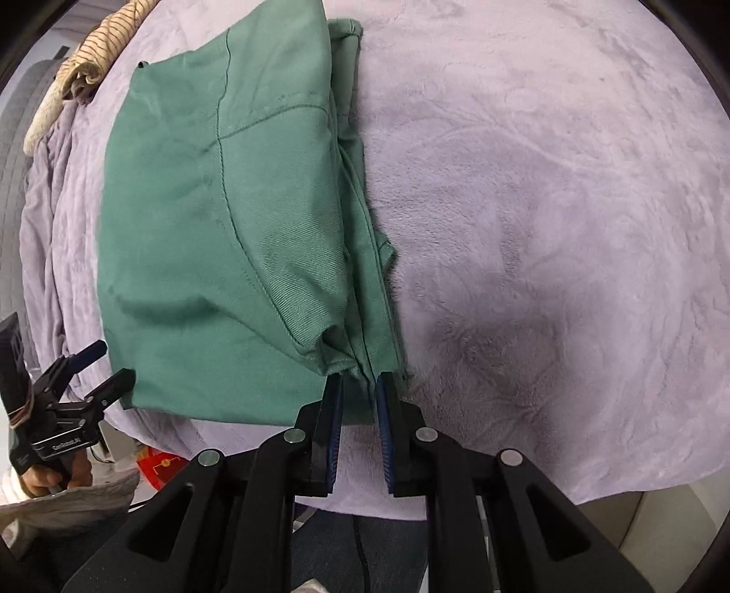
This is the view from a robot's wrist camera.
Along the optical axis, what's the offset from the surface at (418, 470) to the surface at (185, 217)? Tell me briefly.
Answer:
Around 7.7 cm, I think.
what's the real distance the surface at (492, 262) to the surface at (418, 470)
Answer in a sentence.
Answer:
They're about 10.2 cm apart.
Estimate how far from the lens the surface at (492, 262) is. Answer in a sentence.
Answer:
I'd say 12.6 cm.
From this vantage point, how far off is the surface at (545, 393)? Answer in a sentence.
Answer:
I'd say 12.5 cm.
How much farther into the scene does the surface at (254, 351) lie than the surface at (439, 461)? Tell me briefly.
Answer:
Roughly 8.0 cm farther from the camera.
